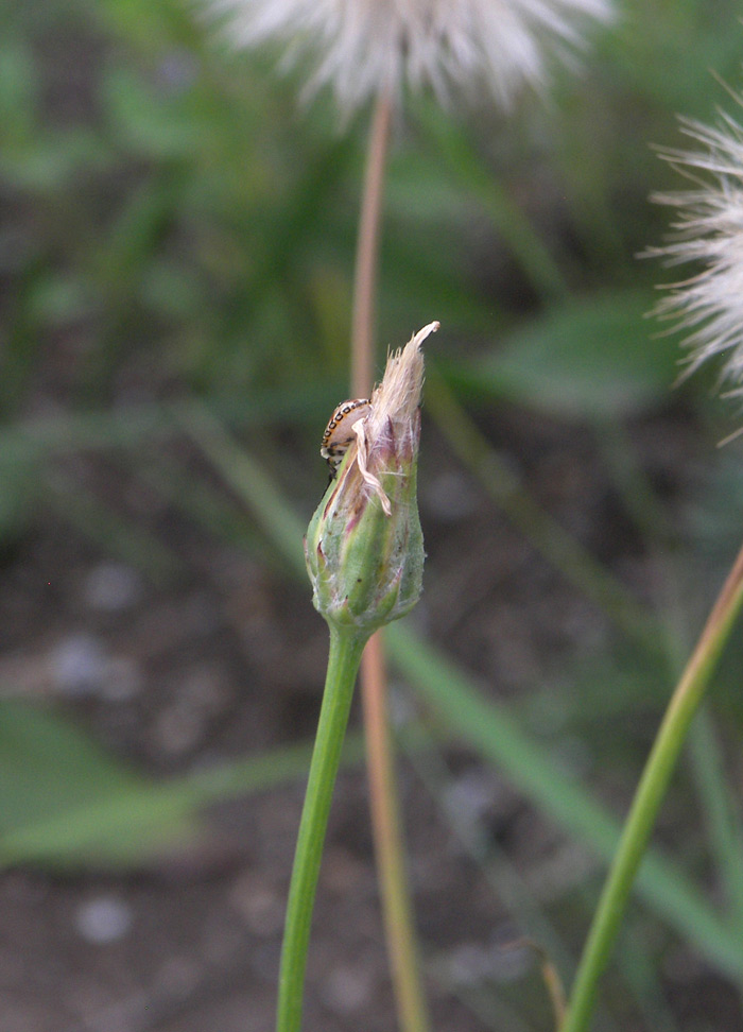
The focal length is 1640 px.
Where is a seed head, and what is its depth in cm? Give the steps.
Position in the image: (375, 508)
Edge pixels: (349, 626), (424, 327)
Span in pixels = √((424 - 349)² + (626 - 327)²) = 308 px
Actual span ≈ 2.4 cm
Distance from the camera = focal length × actual span / span in pixels = 1640 × 2.4 / 308 = 12.8 cm
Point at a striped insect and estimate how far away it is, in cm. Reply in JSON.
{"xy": [342, 431], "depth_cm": 13.5}
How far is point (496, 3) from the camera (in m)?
0.18
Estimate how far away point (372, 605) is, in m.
0.13
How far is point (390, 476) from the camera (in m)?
0.12
